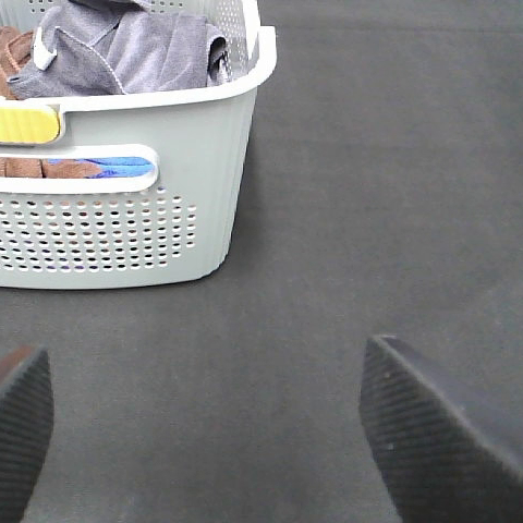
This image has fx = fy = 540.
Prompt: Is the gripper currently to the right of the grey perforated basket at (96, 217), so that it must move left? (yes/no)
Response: Yes.

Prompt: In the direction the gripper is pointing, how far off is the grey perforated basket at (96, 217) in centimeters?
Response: 24.3 cm along the approach axis.

